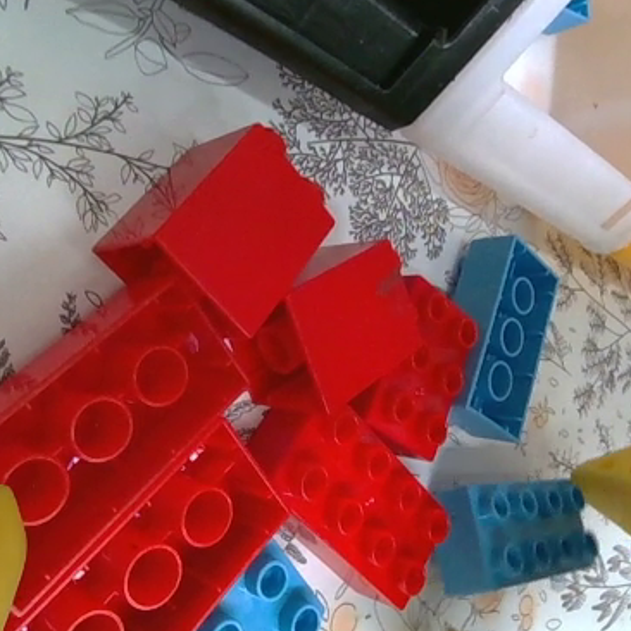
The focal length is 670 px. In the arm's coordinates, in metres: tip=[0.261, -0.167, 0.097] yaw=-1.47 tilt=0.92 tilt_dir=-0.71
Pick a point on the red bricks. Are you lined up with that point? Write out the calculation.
Red bricks: pixel (216, 421)
Where the gripper would land if lowered vertically: (148, 461)
Offset right in the picture: about 0.016 m
Offset up in the picture: about 0.007 m
Picture right, in the arm's axes = (cos(yaw), sin(yaw)) = (cos(-1.47), sin(-1.47)) = (0.101, -0.995)
Picture up, in the arm's axes = (-sin(yaw), cos(yaw)) = (0.995, 0.101)
Move = offset right * picture right + offset up * picture up = 0.016 * (0.101, -0.995) + 0.007 * (0.995, 0.101) = (0.009, -0.015) m
Target = tip + move = (0.261, -0.167) + (0.009, -0.015) = (0.270, -0.182) m
Length of the move = sqrt(0.009^2 + (-0.015)^2) = 0.017 m
Lined up (within 0.02 m)? 0.017 < 0.02, so yes
